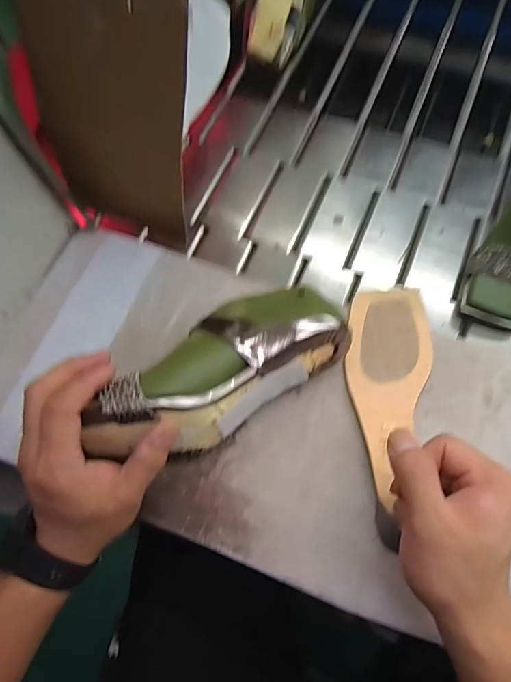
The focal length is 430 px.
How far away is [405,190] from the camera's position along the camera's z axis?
543 mm

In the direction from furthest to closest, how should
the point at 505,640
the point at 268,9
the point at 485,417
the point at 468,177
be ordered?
the point at 268,9 > the point at 468,177 > the point at 485,417 > the point at 505,640

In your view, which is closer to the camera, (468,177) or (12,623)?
(12,623)

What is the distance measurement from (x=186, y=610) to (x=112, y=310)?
32.7 centimetres

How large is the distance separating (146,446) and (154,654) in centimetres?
27.0

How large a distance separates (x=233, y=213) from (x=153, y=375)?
293 mm

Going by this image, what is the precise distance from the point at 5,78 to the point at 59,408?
0.856ft

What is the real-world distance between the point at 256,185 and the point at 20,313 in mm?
314

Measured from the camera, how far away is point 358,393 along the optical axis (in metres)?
0.37

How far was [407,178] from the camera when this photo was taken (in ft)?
1.81

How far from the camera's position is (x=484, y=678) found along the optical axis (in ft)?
0.74

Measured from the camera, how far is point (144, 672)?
404 millimetres

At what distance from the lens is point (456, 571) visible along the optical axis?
0.23 meters

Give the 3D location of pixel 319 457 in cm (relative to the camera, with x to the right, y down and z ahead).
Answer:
(5.6, 10.2, 35.9)

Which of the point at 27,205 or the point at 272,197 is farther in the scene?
the point at 272,197

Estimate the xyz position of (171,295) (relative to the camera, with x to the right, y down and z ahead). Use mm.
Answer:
(-81, -42, 435)

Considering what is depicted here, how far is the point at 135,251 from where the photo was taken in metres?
0.46

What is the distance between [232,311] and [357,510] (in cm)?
19.9

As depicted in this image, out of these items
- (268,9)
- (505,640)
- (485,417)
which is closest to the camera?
(505,640)

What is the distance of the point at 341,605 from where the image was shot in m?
0.31

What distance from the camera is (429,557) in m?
0.23

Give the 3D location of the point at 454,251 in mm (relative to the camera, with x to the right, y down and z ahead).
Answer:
(234, -102, 499)

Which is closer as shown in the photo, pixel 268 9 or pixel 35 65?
pixel 35 65
